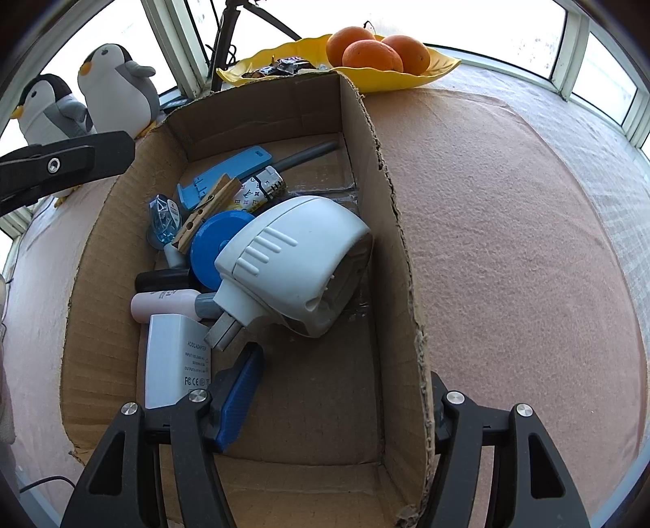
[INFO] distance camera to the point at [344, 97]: 14.9 cm
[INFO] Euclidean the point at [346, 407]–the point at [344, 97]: 20.1 cm
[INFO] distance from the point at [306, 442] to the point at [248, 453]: 3.3 cm
